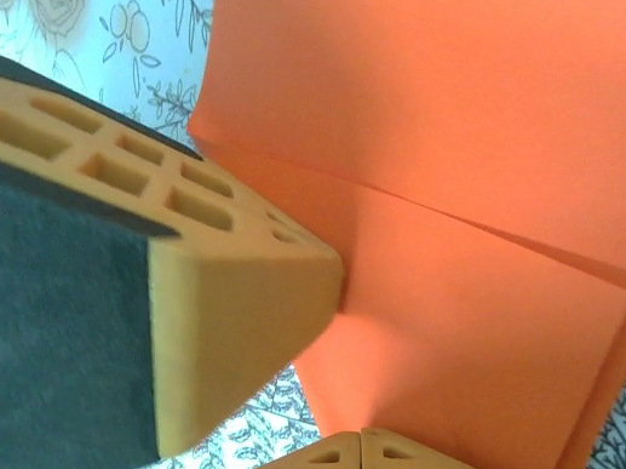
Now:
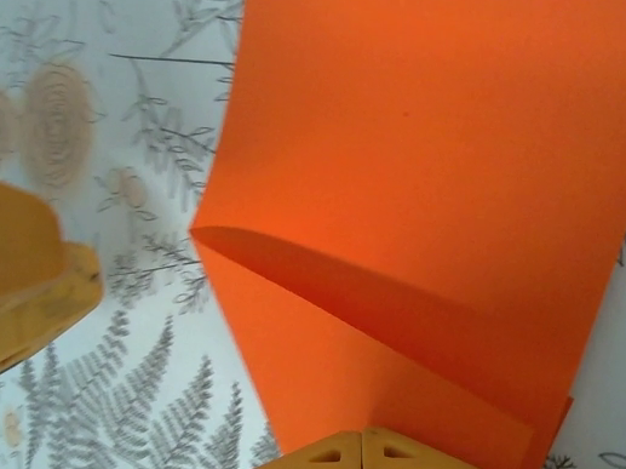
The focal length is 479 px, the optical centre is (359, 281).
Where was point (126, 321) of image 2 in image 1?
hidden
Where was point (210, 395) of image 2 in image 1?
hidden
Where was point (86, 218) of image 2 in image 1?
[91, 71]
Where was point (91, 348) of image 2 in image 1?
hidden
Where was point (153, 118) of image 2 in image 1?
out of view
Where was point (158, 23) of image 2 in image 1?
out of view
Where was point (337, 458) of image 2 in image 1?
on the gripper
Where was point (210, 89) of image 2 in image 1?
out of view
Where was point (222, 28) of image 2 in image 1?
out of view
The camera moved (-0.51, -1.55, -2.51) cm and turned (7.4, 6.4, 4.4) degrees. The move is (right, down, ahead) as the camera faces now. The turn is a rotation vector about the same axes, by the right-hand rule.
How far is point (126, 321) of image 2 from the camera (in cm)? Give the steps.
Same point in image 1: hidden, so can't triangulate
Depth ~ 15.2 cm
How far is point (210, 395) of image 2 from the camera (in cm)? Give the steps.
Same point in image 1: hidden, so can't triangulate
Depth ~ 13.6 cm
